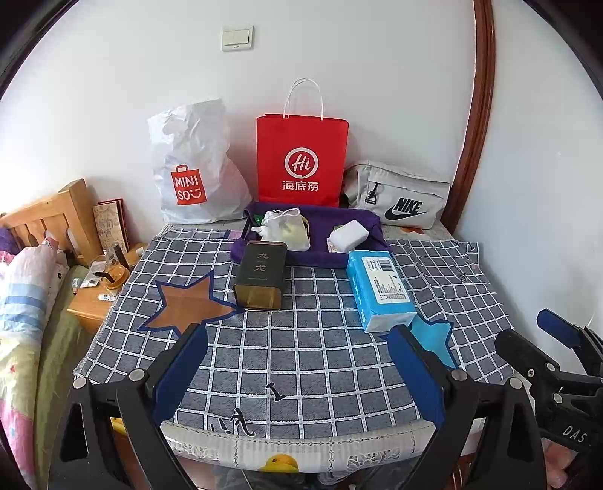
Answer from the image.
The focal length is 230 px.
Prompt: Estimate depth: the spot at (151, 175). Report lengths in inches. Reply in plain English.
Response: The spot at (151, 175) has a depth from the camera of 25.1 in.

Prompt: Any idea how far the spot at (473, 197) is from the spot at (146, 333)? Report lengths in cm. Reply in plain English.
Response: Measured in 3D, the distance from the spot at (473, 197) to the spot at (146, 333) is 103.1 cm.

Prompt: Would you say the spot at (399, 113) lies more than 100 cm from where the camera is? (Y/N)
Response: N

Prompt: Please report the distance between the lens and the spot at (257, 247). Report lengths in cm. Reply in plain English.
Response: The camera sees the spot at (257, 247) at a depth of 43.4 cm.

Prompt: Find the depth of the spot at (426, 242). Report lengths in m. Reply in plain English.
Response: The spot at (426, 242) lies at roughly 0.604 m from the camera.

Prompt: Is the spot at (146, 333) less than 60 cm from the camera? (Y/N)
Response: Y

